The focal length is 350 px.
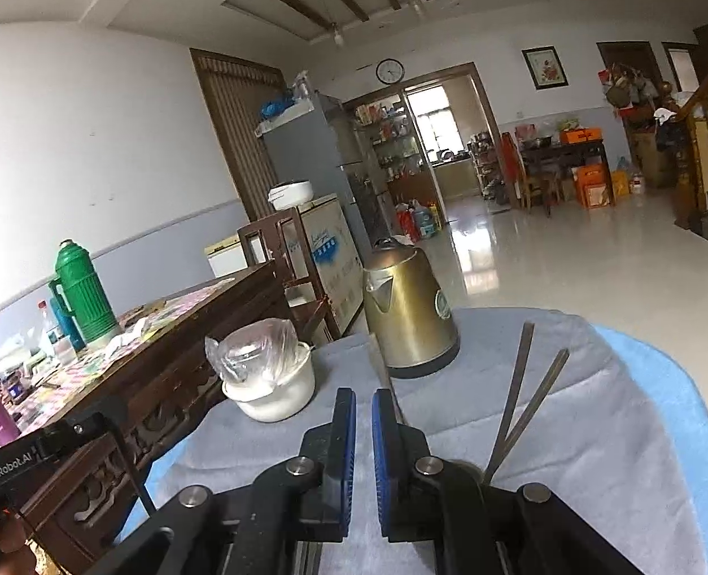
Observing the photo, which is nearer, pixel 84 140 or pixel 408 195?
pixel 84 140

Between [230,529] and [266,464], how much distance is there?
1.594ft

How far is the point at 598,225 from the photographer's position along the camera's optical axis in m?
2.59

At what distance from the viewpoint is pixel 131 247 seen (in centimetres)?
158.8

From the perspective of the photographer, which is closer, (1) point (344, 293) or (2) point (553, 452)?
(2) point (553, 452)

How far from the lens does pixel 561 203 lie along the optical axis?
11.896 feet

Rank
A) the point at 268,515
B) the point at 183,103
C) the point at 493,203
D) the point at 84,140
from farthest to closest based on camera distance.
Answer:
the point at 493,203, the point at 183,103, the point at 84,140, the point at 268,515

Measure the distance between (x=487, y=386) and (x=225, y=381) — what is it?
1.437 ft

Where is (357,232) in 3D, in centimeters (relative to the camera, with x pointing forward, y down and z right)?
(294.3, -46.9, 3.1)

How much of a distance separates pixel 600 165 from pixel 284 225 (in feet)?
11.37

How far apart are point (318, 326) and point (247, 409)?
107.3cm

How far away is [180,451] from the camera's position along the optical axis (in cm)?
56.0

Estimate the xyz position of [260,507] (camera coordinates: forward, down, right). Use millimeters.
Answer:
(59, 45, -20)

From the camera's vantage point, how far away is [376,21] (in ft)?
10.36

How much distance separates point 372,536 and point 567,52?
5.06 meters

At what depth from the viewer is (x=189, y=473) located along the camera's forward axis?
0.49 meters

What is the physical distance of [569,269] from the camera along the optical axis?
203.2cm

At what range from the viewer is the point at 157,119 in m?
1.85

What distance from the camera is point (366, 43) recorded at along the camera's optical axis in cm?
372.0

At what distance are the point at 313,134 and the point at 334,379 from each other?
261.9cm

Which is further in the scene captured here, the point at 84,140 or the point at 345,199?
the point at 345,199

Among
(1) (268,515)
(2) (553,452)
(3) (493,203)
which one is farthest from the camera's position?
(3) (493,203)

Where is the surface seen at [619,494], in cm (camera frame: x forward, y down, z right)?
(22.4, 20.3, 26.7)
